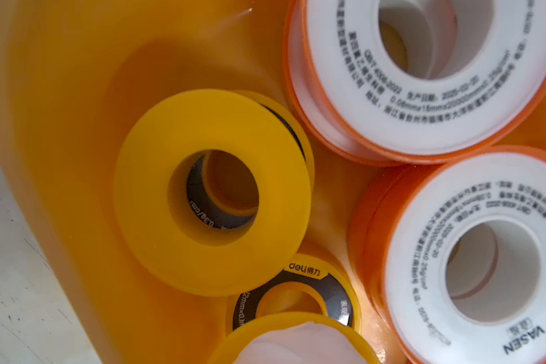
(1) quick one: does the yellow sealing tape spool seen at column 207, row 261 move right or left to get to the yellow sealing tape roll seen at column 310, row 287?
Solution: Right
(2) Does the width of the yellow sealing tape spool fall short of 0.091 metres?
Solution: Yes
